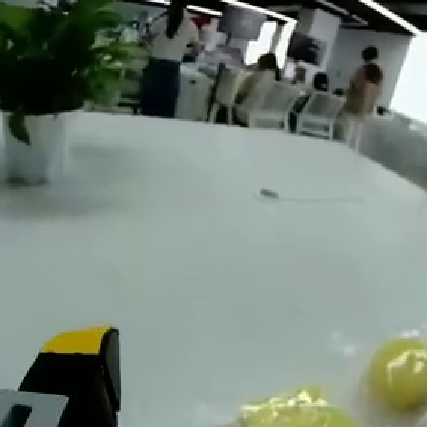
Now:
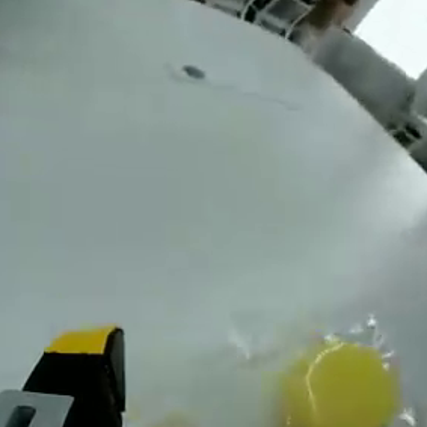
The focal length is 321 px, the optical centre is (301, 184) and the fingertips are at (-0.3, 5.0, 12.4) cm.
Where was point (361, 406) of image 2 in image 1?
[416, 375]
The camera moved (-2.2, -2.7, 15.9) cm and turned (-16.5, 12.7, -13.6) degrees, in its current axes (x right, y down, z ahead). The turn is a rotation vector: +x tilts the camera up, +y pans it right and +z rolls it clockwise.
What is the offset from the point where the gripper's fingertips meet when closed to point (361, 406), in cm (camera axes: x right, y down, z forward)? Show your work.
Match in image 1: (416, 375)
Lens distortion: large, but it has little effect on this depth
With the camera's turn undone = (416, 375) rotated by (16.5, -12.7, 13.6) degrees = (302, 272)
Disparity in y = 272 - 406 = -134 px
Pixels from centre = 272 - 184 = 88 px
Depth = (focal length × move down - pixels from centre × move ahead) / disparity = (321 × (-2.7) - 88 × 15.9) / (-134) = (-866.7 - 1399.2) / (-134) = -2265.9 / (-134) = 16.9 cm
Right of the camera ≈ 3.9 cm
Down from the camera ≈ 14.4 cm
Offset = (right, down, depth) - fingertips = (3.9, 14.4, 16.9) - (-0.3, 5.0, 12.4) = (4.2, 9.4, 4.5) cm
Between the fingers? no
